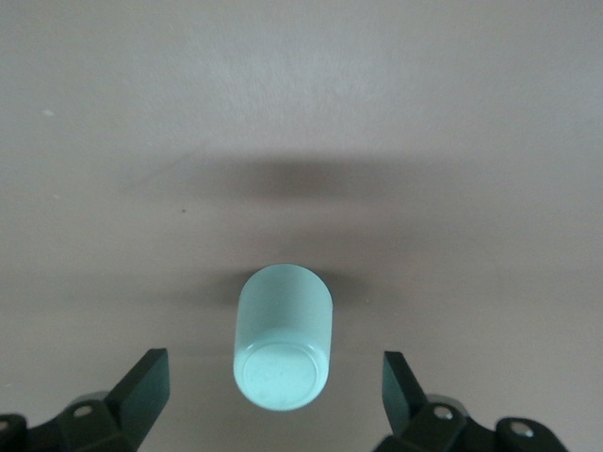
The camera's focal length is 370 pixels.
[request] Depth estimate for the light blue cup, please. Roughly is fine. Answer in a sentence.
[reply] The light blue cup lies at roughly 0.24 m from the camera.
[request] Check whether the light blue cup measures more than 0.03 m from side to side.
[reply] yes
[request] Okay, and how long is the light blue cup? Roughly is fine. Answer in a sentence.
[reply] Taking its longest dimension, the light blue cup measures about 0.10 m.
